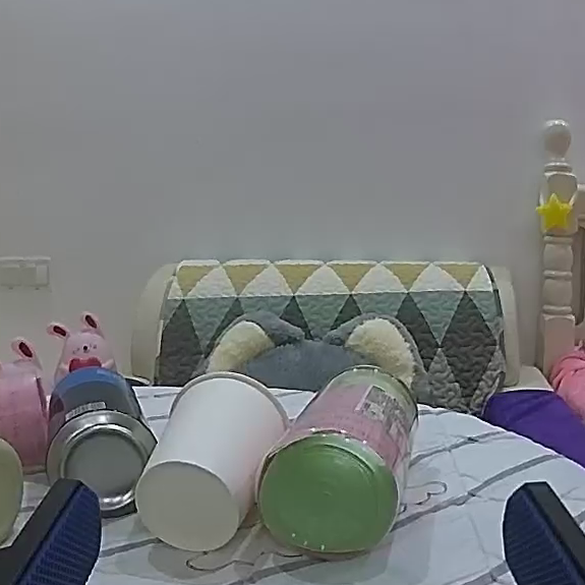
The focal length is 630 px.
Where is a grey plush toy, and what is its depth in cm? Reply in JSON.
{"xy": [261, 348], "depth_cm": 110.2}
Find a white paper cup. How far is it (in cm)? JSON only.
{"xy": [194, 494], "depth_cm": 28.6}
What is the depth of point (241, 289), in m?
1.25
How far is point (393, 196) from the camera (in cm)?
131.9
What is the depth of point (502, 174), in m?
1.27
